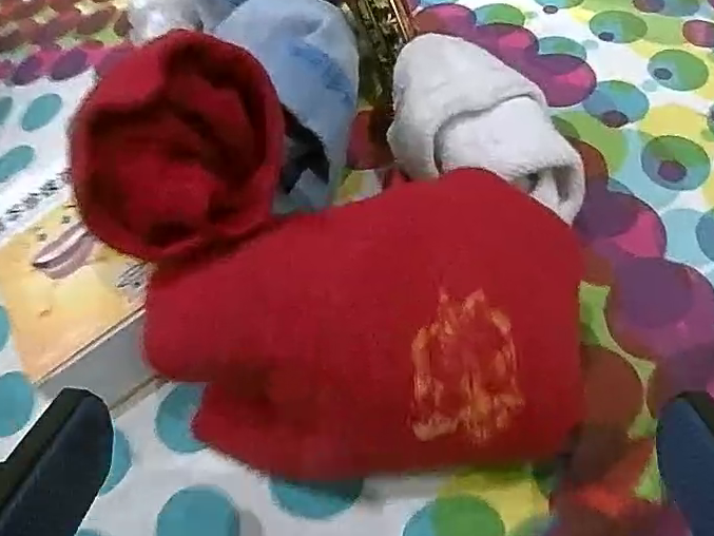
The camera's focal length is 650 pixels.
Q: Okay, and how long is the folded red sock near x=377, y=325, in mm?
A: 100mm.
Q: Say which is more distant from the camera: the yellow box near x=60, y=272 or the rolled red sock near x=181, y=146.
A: The yellow box.
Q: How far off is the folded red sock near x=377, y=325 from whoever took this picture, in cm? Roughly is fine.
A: 13cm.
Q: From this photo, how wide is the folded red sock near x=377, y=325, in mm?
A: 62mm.
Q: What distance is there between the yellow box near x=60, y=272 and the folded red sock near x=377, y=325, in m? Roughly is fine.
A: 0.10m.
